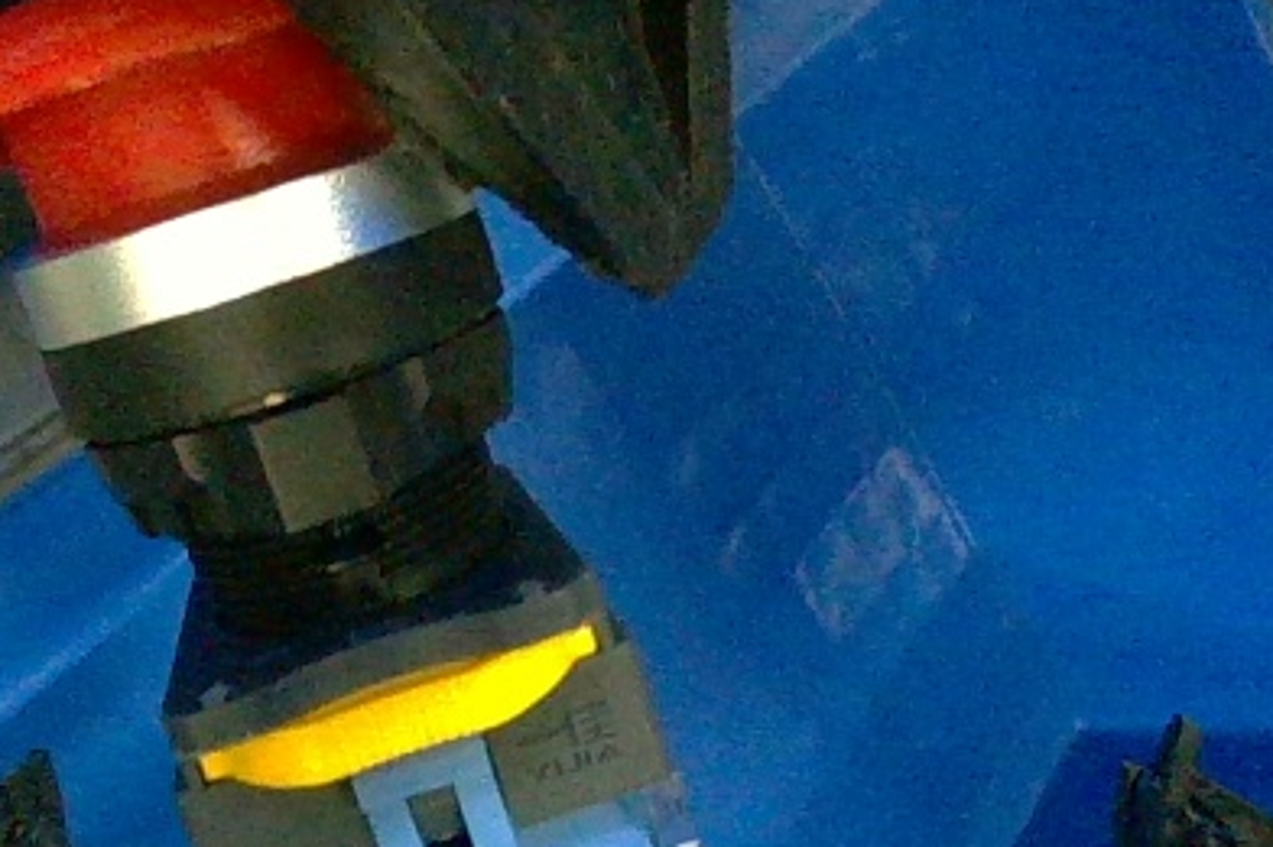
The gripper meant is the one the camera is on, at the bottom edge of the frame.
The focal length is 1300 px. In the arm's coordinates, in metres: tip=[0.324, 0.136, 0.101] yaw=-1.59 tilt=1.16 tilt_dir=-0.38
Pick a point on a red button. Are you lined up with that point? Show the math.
Red button: at (154, 92)
Where the gripper would land if it went straight down: (576, 812)
Error right in the image ≈ -0.051 m
Error up in the image ≈ 0.027 m
Image right, in the arm's axes = (cos(yaw), sin(yaw)) = (cos(-1.59), sin(-1.59)) = (-0.019, -1.000)
Image up, in the arm's axes = (-sin(yaw), cos(yaw)) = (1.000, -0.019)
Move = error right × image right + error up × image up = -0.051 × (-0.019, -1.000) + 0.027 × (1.000, -0.019) = (0.028, 0.050) m
Goal = tip + move = (0.324, 0.136) + (0.028, 0.050) = (0.352, 0.186) m
Length of the move = √(0.028² + 0.050²) = 0.057 m
Lined up (within 0.02 m)? 0.057 ≥ 0.02, so no
